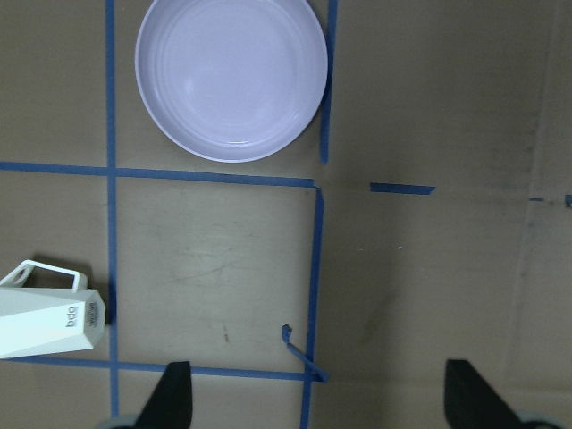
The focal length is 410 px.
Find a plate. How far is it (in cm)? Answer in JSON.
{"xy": [231, 71], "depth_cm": 44.9}
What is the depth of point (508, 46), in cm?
44.5
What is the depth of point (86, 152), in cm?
46.9
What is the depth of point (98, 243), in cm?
48.6
